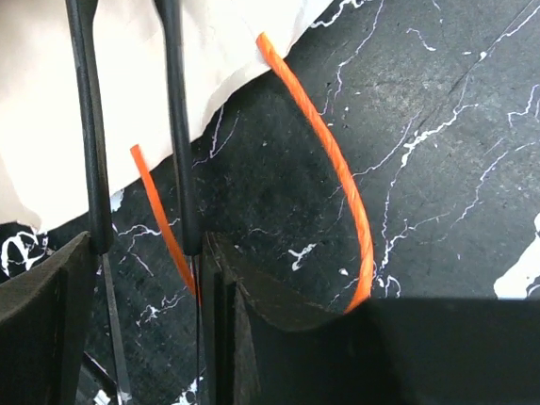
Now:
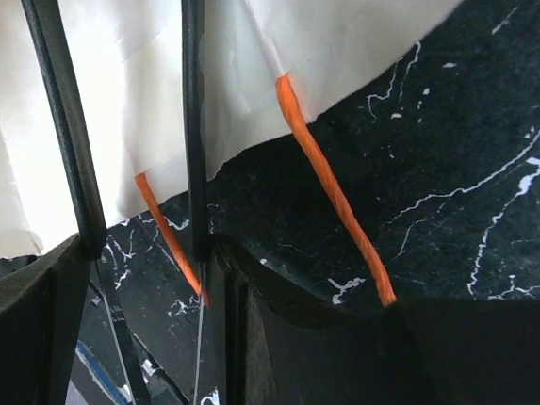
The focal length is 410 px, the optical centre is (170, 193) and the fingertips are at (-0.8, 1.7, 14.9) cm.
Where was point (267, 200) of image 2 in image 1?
[240, 196]
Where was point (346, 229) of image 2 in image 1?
[300, 208]
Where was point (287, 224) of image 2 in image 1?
[256, 212]
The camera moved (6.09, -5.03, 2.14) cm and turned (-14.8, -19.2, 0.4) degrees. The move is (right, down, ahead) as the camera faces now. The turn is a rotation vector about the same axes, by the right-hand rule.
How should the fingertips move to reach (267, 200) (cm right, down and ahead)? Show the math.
In image 1: (240, 196)
Lens distortion: small
Without the rotation = (240, 196) rotated by (14.8, 19.2, -0.4) degrees = (402, 79)
Disparity in x = 402 - 267 = 135 px
Pixels from centre = 402 - 170 = 232 px
Depth = (focal length * move right - pixels from centre * move ahead) / disparity = (410 * 6.09 - 232 * 2.14) / 135 = (2496.9 - 496.48) / 135 = 2000.42 / 135 = 14.8 cm
Right of the camera = (x - centre x) * depth / focal length = (267 - 170) * 14.8 / 410 = 3.5 cm
Down from the camera = (y - centre y) * depth / focal length = (200 - 193) * 14.8 / 410 = 0.3 cm
Offset = (right, down, depth) - fingertips = (3.5, 0.3, 14.8) - (-0.8, 1.7, 14.9) = (4.3, -1.4, -0.1) cm
Between the fingers? maybe
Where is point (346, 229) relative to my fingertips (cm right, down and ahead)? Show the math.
In image 1: (300, 208)
Lens distortion: small
Without the rotation = (300, 208) rotated by (14.8, 19.2, -0.4) degrees = (484, 90)
Disparity in y = 90 - 229 = -139 px
Pixels from centre = 90 - 193 = -103 px
Depth = (focal length * move down - pixels from centre * move ahead) / disparity = (410 * (-5.03) - (-103) * 2.14) / (-139) = (-2062.3 - (-220.42)) / (-139) = -1841.88 / (-139) = 13.3 cm
Right of the camera = (x - centre x) * depth / focal length = (346 - 170) * 13.3 / 410 = 5.7 cm
Down from the camera = (y - centre y) * depth / focal length = (229 - 193) * 13.3 / 410 = 1.2 cm
Offset = (right, down, depth) - fingertips = (5.7, 1.2, 13.3) - (-0.8, 1.7, 14.9) = (6.5, -0.5, -1.6) cm
Between the fingers? no
